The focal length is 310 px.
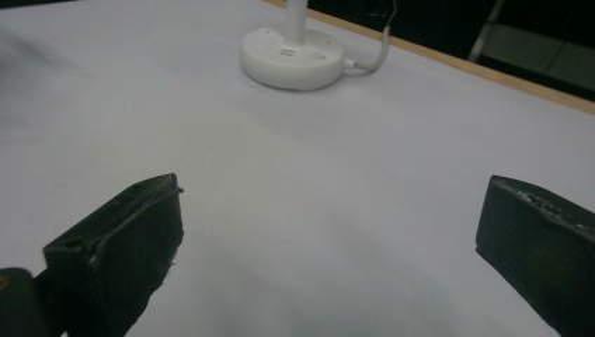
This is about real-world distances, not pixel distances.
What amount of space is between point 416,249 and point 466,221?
0.165 ft

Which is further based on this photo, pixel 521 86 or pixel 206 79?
pixel 521 86

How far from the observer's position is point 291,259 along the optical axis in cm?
17.8

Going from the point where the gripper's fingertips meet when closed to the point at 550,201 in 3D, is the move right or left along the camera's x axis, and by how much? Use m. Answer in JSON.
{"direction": "right", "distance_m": 0.050}

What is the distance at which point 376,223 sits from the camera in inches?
7.95

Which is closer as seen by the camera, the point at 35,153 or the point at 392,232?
the point at 392,232

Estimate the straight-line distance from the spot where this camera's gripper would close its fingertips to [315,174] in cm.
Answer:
11.9

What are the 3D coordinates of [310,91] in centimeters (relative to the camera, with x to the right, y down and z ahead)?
(1.5, -8.1, 32.3)

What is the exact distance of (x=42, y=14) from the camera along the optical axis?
15.98 inches

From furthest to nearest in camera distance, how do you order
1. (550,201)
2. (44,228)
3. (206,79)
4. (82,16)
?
(82,16), (206,79), (44,228), (550,201)

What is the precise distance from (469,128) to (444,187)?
10.3cm

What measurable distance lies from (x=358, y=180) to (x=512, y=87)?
291 millimetres

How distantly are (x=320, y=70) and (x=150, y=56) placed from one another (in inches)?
7.78

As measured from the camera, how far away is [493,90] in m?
0.37

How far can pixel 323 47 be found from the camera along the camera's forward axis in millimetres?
336

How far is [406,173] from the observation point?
0.24 m

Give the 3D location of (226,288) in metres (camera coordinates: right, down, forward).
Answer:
(-0.037, 0.064, 0.162)

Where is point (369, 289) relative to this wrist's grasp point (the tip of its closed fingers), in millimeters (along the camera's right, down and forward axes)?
(31, 61, 56)

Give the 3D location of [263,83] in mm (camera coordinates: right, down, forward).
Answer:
(-35, -89, 319)

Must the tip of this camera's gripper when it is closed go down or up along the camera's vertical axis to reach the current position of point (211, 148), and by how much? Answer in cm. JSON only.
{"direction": "up", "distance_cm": 2.3}

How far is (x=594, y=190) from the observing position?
248 millimetres

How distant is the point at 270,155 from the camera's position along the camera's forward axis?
24.3 centimetres

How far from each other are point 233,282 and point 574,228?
14.5 centimetres

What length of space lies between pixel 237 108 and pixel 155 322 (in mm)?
192

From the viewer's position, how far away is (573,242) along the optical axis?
0.06m

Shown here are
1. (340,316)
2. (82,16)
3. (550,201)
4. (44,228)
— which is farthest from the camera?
(82,16)

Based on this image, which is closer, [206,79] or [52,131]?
[52,131]
